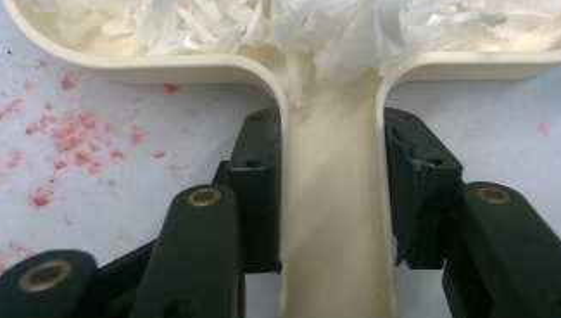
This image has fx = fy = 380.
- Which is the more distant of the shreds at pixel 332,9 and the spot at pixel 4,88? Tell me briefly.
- That would be the spot at pixel 4,88.
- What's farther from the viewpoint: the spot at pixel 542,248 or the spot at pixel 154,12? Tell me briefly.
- The spot at pixel 154,12, I'd say.
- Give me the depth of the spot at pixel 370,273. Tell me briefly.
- Around 9.5 cm.
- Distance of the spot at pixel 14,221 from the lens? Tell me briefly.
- Estimated at 11.5 cm.
